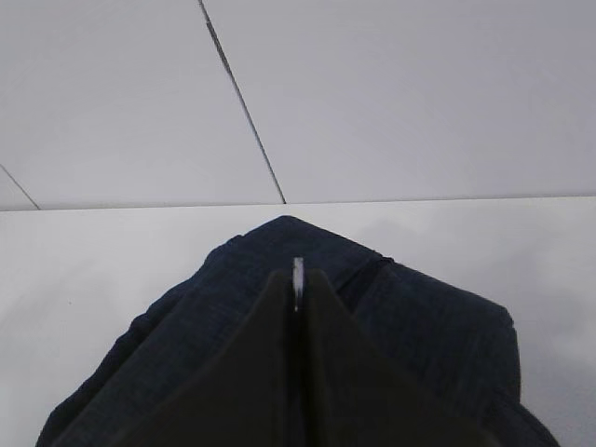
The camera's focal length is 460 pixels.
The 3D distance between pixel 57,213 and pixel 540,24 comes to 65.1 cm.
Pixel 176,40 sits 41.0 cm from the camera.
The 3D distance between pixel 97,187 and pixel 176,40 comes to 29.1 cm.
